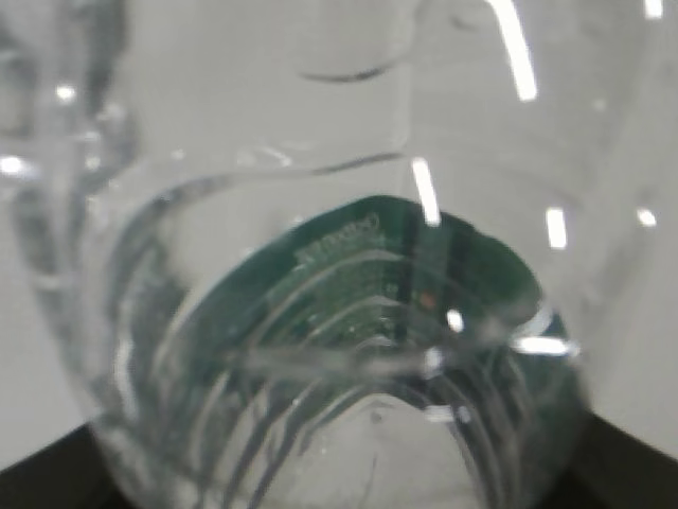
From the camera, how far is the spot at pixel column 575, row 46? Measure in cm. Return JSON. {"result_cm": 34.8}
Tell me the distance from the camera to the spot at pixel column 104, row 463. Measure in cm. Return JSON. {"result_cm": 6.8}
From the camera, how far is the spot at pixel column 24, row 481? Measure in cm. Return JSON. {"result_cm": 6.4}
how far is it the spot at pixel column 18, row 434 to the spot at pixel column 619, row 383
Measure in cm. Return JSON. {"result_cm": 35.5}
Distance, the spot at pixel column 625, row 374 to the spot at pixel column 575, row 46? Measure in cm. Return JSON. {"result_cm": 21.1}
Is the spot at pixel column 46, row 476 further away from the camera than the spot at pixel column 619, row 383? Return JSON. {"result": false}
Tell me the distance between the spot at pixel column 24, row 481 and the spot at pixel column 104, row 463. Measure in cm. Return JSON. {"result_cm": 0.9}
